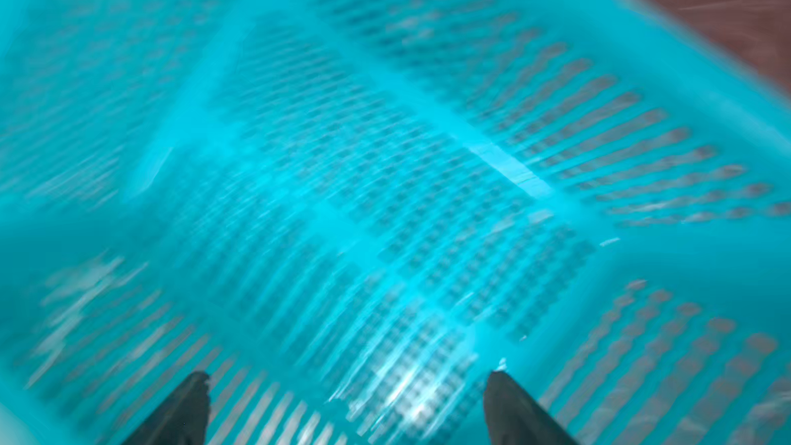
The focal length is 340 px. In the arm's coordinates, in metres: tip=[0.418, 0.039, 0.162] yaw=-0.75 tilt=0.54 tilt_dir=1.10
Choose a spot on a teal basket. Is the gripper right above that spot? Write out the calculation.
Teal basket: pixel (287, 143)
Going straight down, the gripper lands at: (378, 287)
Offset right in the picture ≈ -0.063 m
Offset up in the picture ≈ 0.091 m
Picture right, in the arm's axes = (cos(yaw), sin(yaw)) = (cos(-0.75), sin(-0.75)) = (0.732, -0.682)
Picture up, in the arm's axes = (-sin(yaw), cos(yaw)) = (0.682, 0.732)
Move = offset right × picture right + offset up × picture up = -0.063 × (0.732, -0.682) + 0.091 × (0.682, 0.732) = (0.016, 0.110) m
New position = tip + move = (0.418, 0.039) + (0.016, 0.110) = (0.434, 0.149) m
Distance to move = √(0.016² + 0.110²) = 0.111 m
Lined up (within 0.02 m)? 0.111 ≥ 0.02, so no
